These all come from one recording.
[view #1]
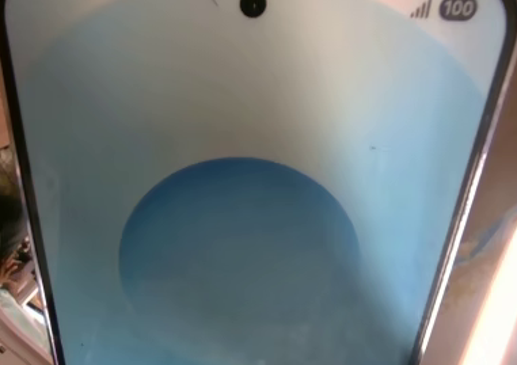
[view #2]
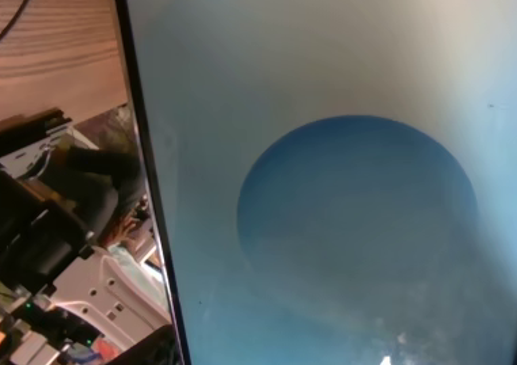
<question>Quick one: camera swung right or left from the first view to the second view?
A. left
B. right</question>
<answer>A</answer>
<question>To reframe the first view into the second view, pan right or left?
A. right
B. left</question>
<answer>B</answer>
